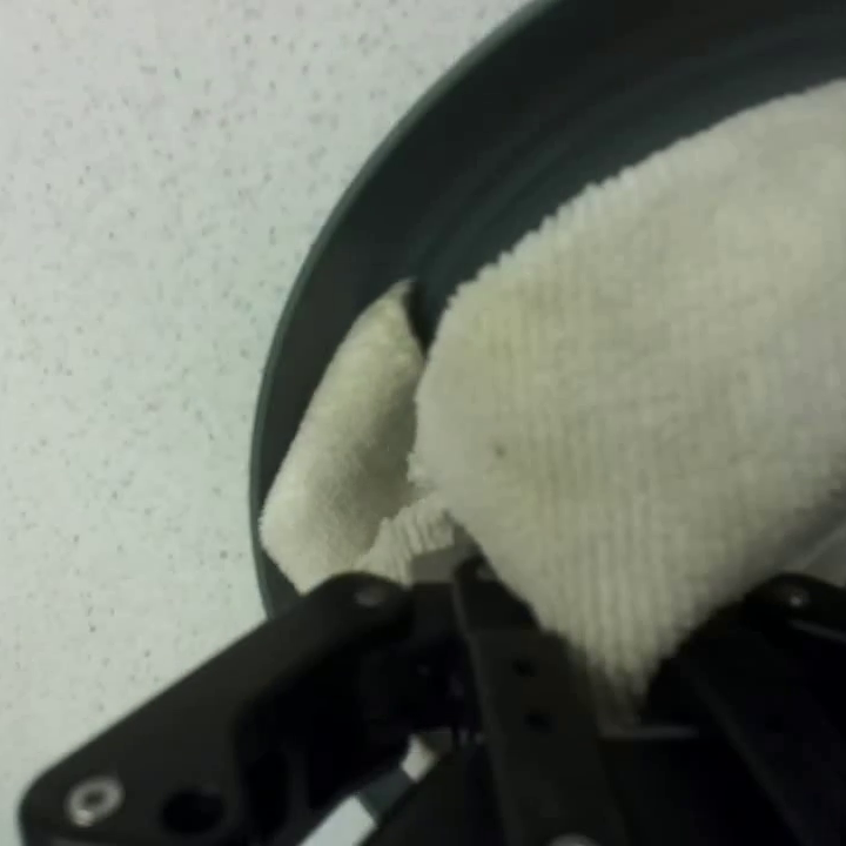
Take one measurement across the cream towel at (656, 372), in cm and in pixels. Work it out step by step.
Physical size ~ 5.8 cm
Endpoints: (563, 205), (769, 576)
Apparent size = sqrt((769 - 563)**2 + (576 - 205)**2) = 424 px
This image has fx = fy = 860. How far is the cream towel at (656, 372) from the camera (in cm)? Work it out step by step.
Depth = focal length * physical size / apparent size = 860 * 5.8 / 424 = 11.8 cm
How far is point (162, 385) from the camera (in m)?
0.24
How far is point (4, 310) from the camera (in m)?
0.25
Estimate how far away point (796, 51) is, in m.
0.15
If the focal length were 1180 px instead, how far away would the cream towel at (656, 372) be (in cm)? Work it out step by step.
Depth = focal length * physical size / apparent size = 1180 * 5.8 / 424 = 16.1 cm
